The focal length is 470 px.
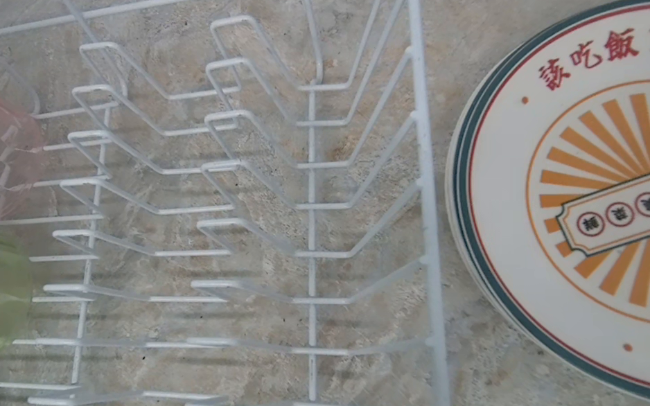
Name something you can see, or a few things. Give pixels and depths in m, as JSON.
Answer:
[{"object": "dish rack", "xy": [310, 168], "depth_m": 0.279}]

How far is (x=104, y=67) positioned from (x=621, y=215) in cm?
34.9

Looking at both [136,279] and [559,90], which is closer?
[559,90]

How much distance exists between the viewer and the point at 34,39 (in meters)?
0.377

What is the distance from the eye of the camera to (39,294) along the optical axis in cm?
30.6

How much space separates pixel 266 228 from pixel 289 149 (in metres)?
0.052

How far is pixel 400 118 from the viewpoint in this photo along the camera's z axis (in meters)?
0.303

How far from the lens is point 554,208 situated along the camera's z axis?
0.795ft

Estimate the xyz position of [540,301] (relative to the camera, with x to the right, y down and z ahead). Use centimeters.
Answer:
(9.6, 4.3, 22.3)

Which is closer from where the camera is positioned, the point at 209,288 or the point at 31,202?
the point at 209,288

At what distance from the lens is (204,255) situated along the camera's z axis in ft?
0.903

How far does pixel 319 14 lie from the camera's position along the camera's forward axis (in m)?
0.335

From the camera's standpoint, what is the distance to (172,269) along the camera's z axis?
296 mm

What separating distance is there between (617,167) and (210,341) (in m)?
0.231

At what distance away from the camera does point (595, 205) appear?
0.786ft

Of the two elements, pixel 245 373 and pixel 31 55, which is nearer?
pixel 245 373

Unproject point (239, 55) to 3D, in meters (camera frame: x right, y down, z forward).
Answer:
(-0.064, -0.098, 0.337)

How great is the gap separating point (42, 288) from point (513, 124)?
30.8 cm
